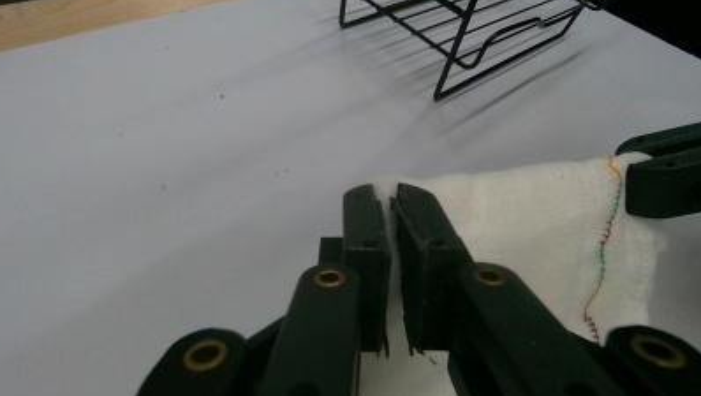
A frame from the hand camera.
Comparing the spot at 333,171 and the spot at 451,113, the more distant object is the spot at 451,113.
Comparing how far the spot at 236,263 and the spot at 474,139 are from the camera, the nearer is the spot at 236,263.
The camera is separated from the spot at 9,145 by 7.6 in.
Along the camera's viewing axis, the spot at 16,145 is 7.6 in out.
